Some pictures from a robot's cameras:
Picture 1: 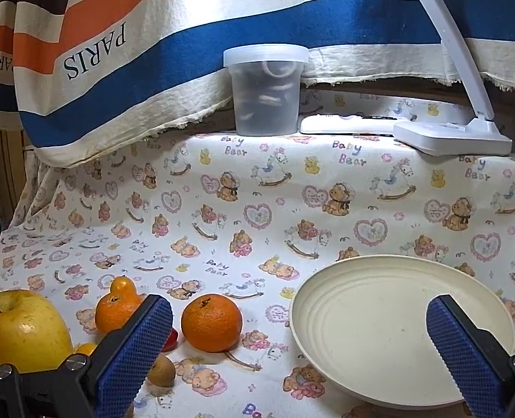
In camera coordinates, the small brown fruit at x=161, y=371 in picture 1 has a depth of 7.2 inches.
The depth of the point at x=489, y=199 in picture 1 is 9.6 inches.
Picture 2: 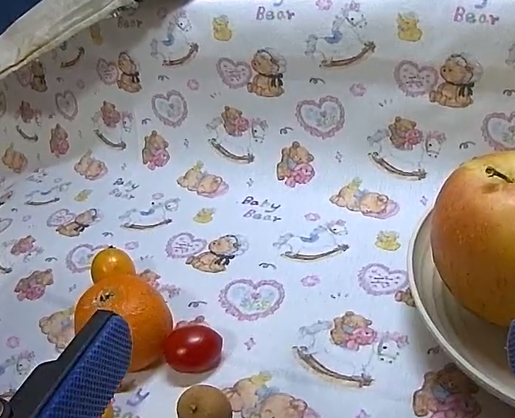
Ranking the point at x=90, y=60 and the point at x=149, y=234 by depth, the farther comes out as the point at x=90, y=60.
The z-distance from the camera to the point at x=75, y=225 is 13.5 inches.
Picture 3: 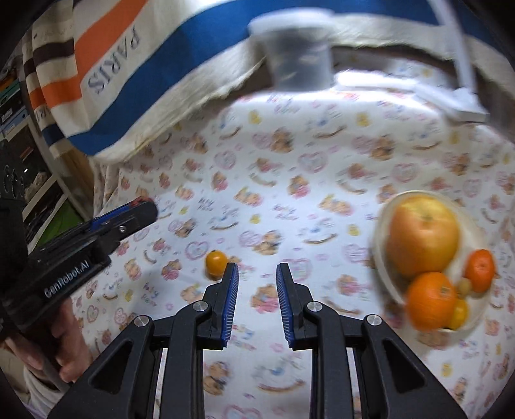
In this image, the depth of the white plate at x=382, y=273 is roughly 6.1 inches.
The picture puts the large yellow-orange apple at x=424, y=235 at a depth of 4.6 inches.
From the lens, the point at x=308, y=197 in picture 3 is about 10.9 inches away.
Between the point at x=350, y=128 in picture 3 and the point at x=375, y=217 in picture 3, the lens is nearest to the point at x=350, y=128 in picture 3.
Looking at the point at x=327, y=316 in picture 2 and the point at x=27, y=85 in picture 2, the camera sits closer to the point at x=327, y=316 in picture 2.
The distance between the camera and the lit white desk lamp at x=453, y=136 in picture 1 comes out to 9.5 inches.
